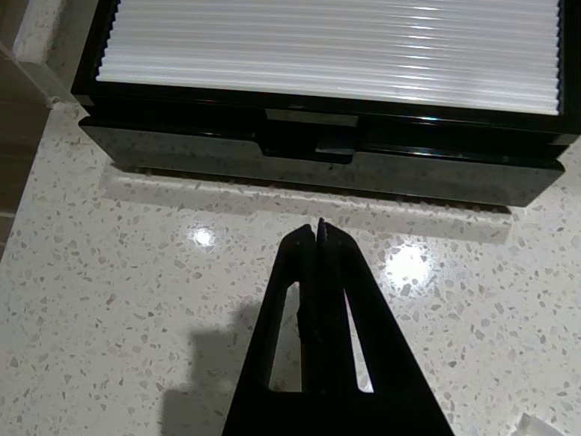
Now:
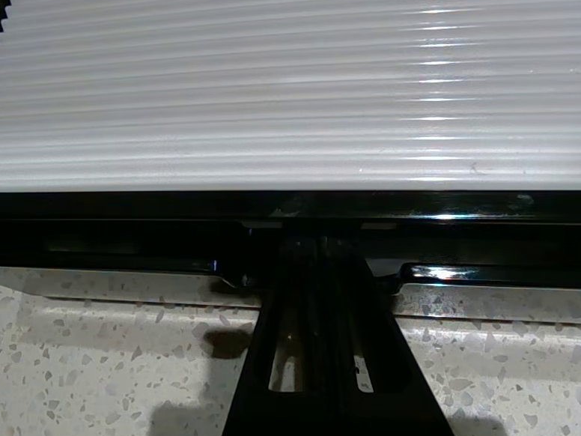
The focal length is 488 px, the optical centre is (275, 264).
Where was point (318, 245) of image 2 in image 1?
[308, 123]
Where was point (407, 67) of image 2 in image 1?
[365, 34]
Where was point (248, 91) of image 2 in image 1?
[276, 38]
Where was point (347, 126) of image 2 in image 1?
[329, 63]
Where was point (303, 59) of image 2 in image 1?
[308, 23]
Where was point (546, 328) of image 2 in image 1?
[440, 208]
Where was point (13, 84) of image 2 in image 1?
[133, 18]
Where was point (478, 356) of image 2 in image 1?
[397, 221]
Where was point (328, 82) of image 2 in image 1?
[321, 37]
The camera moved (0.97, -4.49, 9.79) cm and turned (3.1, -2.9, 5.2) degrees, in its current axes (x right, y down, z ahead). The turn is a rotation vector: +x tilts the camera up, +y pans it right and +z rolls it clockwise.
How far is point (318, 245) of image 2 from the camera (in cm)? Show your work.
Same point in image 1: (308, 123)
Lens distortion: small
With the camera's turn undone = (308, 123) rotated by (-3.1, 2.9, -5.2) degrees = (321, 147)
Shift in y = 147 - 245 = -98 px
Pixels from centre = 147 - 264 = -117 px
Depth = (focal length · move down - pixels from centre · move ahead) / shift = (488 · (-4.49) - (-117) · 9.79) / (-98) = (-2191.12 - (-1145.43)) / (-98) = -1045.69 / (-98) = 10.7 cm
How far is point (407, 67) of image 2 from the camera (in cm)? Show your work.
Same point in image 1: (365, 34)
Lens distortion: small
With the camera's turn undone = (365, 34) rotated by (-3.1, 2.9, -5.2) degrees = (368, 55)
Shift in x = 368 - 407 = -39 px
Pixels from centre = 368 - 275 = 93 px
Depth = (focal length · move right - pixels from centre · move ahead) / shift = (488 · 0.97 - 93 · 9.79) / (-39) = (473.36 - 910.47) / (-39) = -437.11 / (-39) = 11.2 cm
